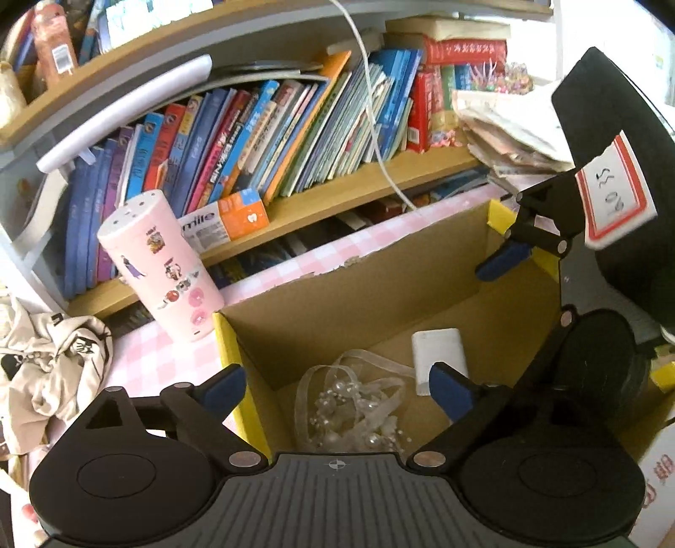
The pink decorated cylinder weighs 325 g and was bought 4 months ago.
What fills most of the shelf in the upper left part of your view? A row of books
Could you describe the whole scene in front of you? An open cardboard box with yellow edges sits on a pink and white checked cloth, holding a white block and a tangle of sheer ribbon with beads. Behind it is a shelf full of colourful books, with a pink decorated cylinder and some crumpled beige fabric to the left. Black gripper parts fill the bottom and right of the view.
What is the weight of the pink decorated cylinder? 325 g
camera to the spot at <136, 147> distance pls
Answer in cm. Leave out the unit. 31
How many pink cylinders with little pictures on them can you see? There is one pink cylinder with little pictures on it.
